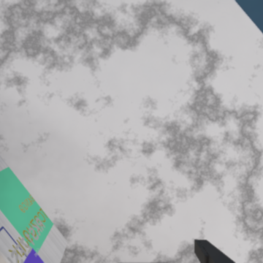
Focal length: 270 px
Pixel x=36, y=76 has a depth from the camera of 0.174 m.
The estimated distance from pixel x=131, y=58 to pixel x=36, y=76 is 0.064 m.
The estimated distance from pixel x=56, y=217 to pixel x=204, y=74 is 0.140 m.
